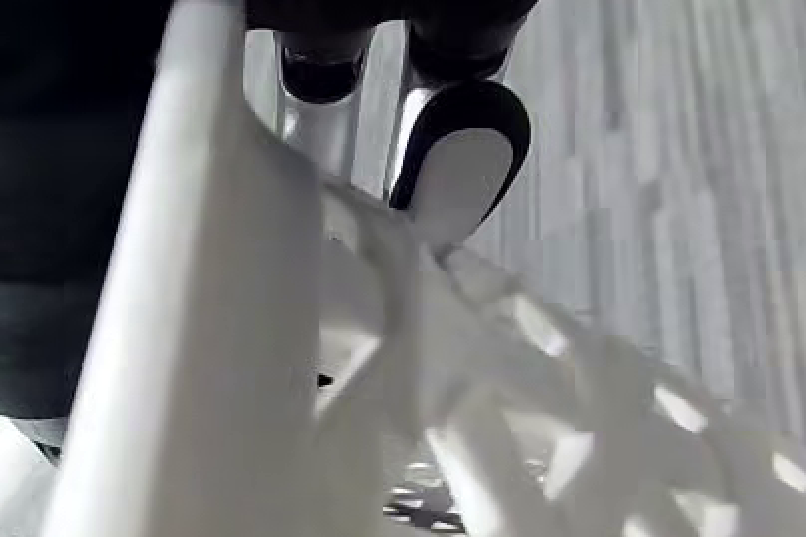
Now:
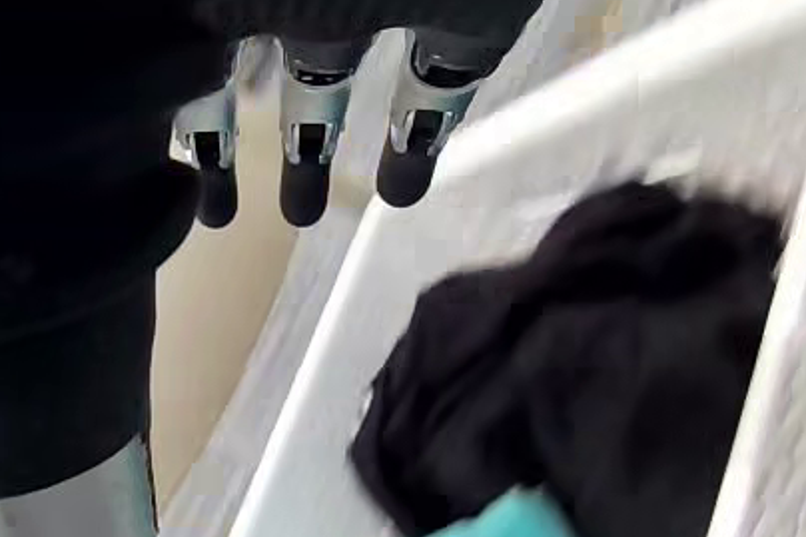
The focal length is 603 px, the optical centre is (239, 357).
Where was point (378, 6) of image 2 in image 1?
on the gripper
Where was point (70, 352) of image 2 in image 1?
on the gripper
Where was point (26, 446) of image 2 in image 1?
on the gripper
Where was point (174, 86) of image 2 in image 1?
on the gripper
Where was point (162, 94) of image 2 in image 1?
on the gripper
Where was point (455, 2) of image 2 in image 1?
on the gripper
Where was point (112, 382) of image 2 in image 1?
on the gripper
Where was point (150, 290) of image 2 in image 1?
on the gripper
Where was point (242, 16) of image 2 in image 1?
on the gripper
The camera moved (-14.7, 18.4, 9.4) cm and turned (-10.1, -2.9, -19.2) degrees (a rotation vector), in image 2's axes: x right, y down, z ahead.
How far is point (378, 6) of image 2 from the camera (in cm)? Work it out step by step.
Match in image 1: it moves with the camera, so can't triangulate
Depth ≈ 8.0 cm
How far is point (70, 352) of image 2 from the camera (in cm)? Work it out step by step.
Match in image 1: it moves with the camera, so can't triangulate
Depth ≈ 6.1 cm
